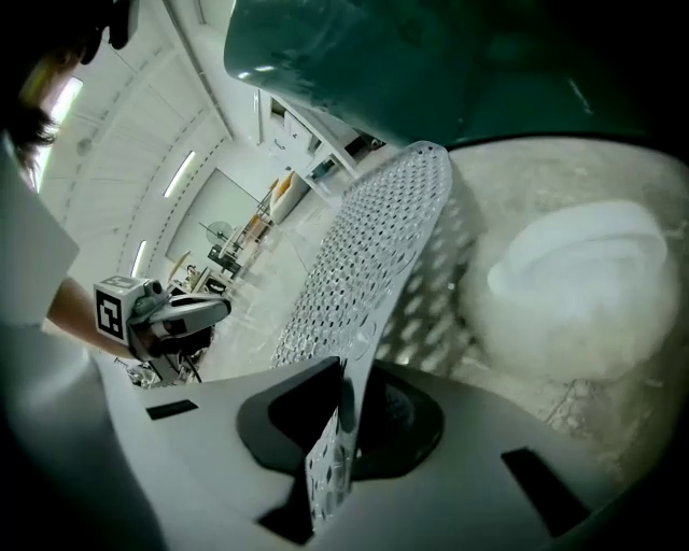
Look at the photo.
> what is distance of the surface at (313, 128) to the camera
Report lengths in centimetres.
Around 69.3 centimetres.
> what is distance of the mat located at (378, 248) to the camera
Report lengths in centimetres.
Around 24.6 centimetres.
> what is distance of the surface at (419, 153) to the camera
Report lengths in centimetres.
Around 31.5 centimetres.
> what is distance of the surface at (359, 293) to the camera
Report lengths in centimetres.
Around 22.2 centimetres.
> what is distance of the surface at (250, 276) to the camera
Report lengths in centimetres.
Around 142.0 centimetres.
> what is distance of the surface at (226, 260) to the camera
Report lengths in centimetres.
Around 415.0 centimetres.
